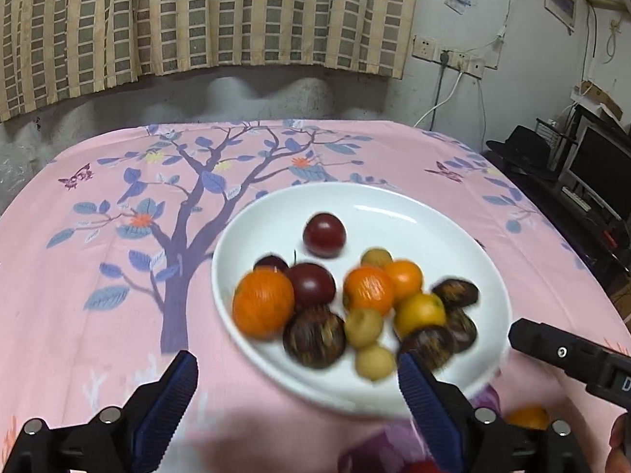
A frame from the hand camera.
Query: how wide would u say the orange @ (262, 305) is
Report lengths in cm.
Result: ~3.8 centimeters
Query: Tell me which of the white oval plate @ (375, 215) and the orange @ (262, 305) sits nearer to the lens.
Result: the orange
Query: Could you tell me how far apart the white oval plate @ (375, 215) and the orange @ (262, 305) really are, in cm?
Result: ~19.3 centimeters
